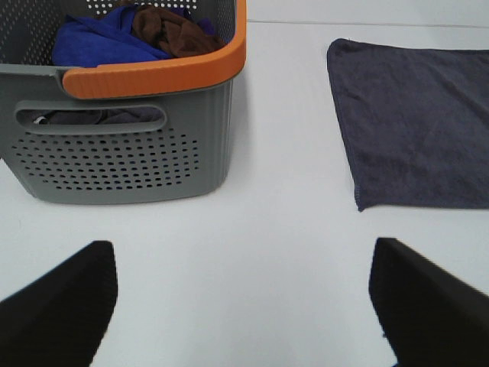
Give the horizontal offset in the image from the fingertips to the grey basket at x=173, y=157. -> Left 6.5cm
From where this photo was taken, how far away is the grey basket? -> 37.4cm
